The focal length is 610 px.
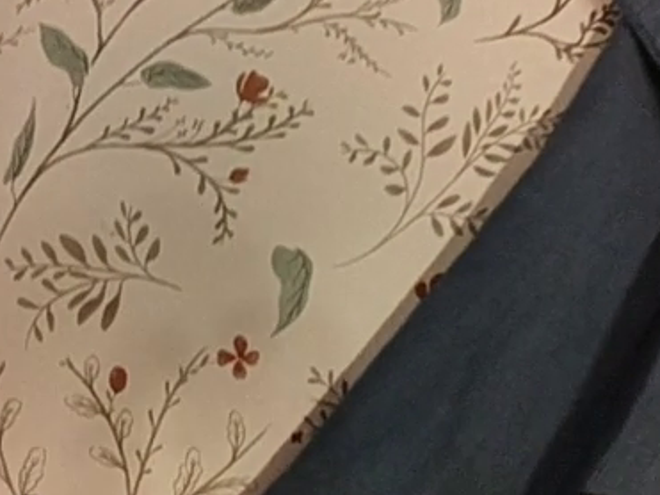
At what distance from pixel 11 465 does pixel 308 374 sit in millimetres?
101

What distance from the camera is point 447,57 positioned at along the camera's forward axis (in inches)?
8.35

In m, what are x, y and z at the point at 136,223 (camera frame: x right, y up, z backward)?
(-0.061, 0.007, -0.184)

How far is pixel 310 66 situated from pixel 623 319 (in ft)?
0.487

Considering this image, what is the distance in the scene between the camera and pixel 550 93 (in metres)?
0.220

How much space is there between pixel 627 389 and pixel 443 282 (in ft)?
0.280

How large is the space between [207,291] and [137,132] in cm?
5.6

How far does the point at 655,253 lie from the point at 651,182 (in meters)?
0.029

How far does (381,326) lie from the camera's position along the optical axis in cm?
19.6

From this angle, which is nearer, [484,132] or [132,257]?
[132,257]

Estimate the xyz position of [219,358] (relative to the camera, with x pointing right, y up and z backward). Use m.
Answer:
(-0.034, -0.035, -0.184)

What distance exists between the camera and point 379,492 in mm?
187

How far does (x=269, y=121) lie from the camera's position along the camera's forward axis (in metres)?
0.196

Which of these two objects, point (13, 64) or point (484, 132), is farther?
point (484, 132)

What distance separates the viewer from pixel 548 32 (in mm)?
223

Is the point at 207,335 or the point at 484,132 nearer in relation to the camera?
the point at 207,335

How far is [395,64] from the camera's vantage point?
20.7 cm

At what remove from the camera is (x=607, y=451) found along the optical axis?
0.203m

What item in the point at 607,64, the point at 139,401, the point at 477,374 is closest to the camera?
the point at 139,401

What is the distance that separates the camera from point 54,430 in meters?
0.171

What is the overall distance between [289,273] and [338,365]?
34mm

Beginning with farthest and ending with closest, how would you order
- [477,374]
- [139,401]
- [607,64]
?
[607,64]
[477,374]
[139,401]

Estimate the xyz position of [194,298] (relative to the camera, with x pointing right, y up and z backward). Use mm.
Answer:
(-42, -16, -185)
